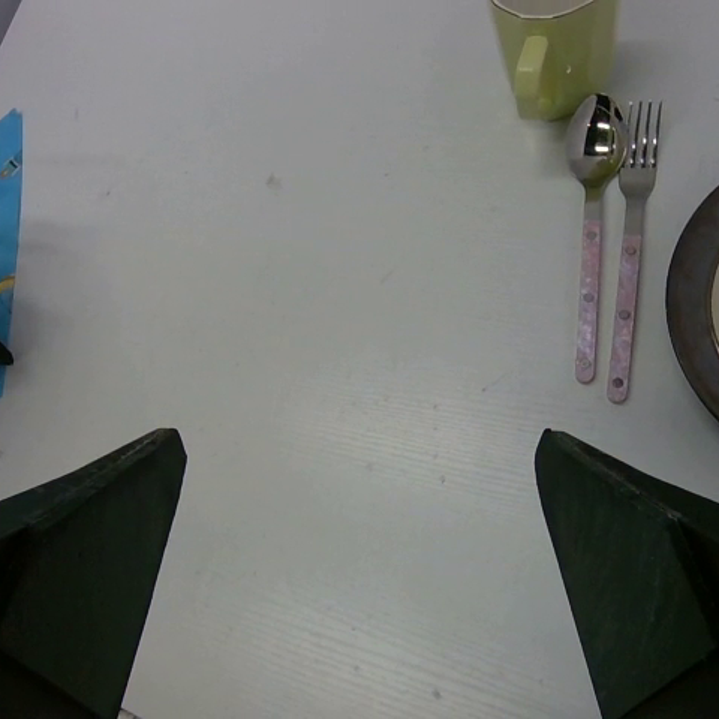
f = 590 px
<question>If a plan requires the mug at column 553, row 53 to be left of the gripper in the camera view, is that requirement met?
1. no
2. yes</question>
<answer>1. no</answer>
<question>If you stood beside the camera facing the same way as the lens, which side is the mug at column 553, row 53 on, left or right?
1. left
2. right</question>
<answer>2. right</answer>
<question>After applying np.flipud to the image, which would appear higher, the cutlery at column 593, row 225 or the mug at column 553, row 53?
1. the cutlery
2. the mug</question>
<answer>1. the cutlery</answer>
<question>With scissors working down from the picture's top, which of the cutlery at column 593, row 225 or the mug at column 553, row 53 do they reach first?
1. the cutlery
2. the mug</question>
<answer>2. the mug</answer>
